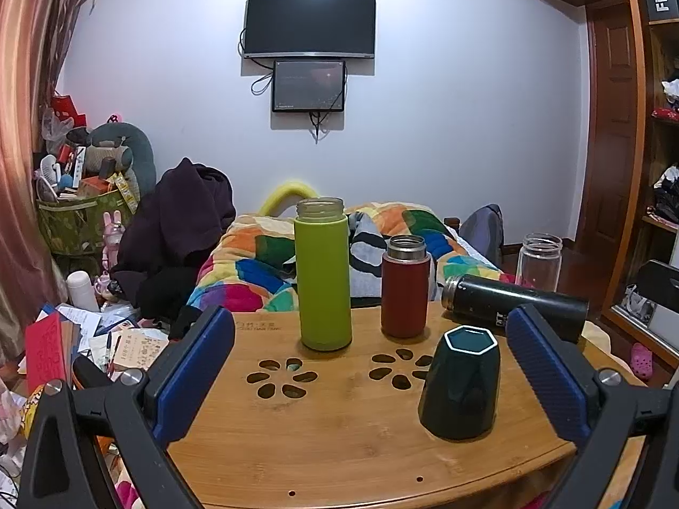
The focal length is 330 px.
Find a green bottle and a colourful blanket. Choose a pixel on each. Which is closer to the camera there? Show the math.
Green bottle: at (322, 221), depth ≈ 34.6 cm
Colourful blanket: at (248, 274), depth ≈ 78.0 cm
Compare the depths: 34.6 < 78.0
Closer: green bottle
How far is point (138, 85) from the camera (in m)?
1.491
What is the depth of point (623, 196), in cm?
182.1
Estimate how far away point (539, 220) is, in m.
2.311
